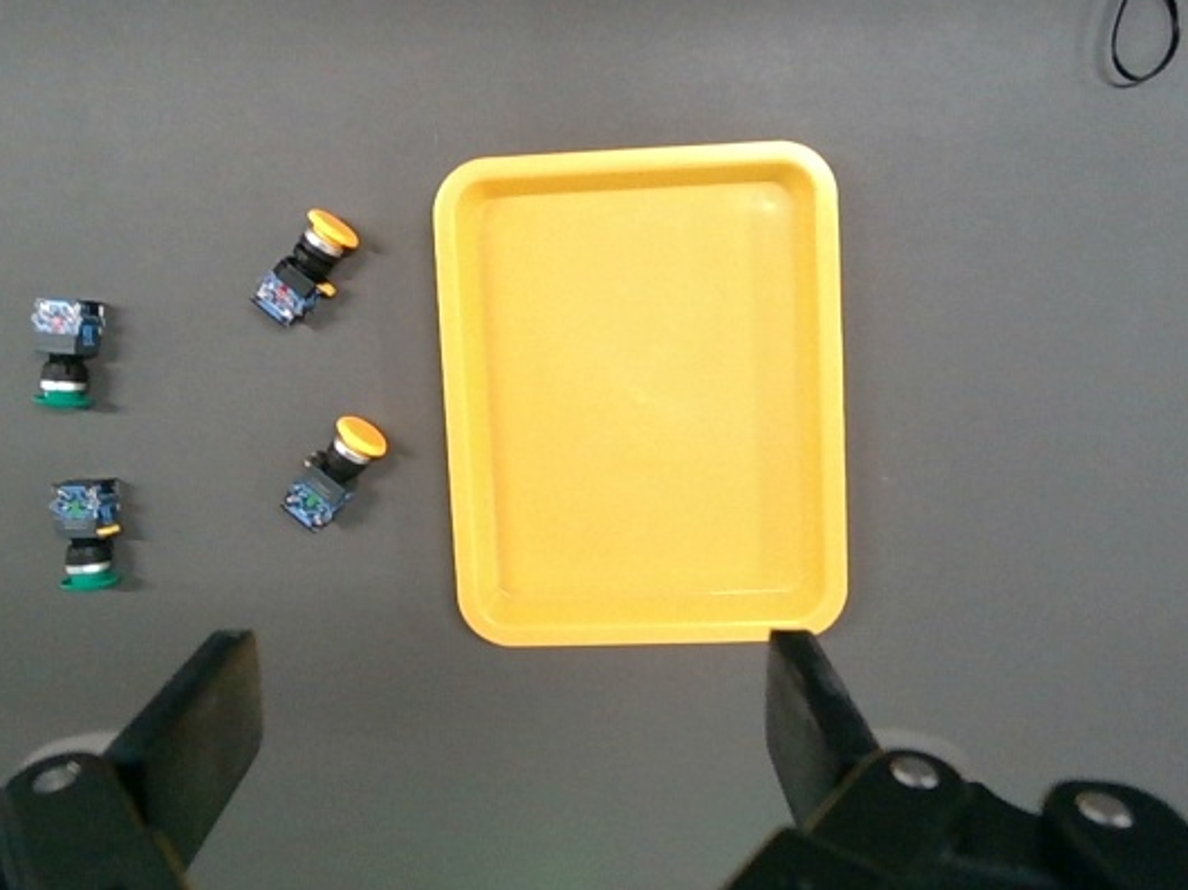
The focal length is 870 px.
Find a yellow tray and give the pixel. Answer "missing" if you can't see it.
(639, 393)

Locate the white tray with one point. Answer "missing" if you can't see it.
missing

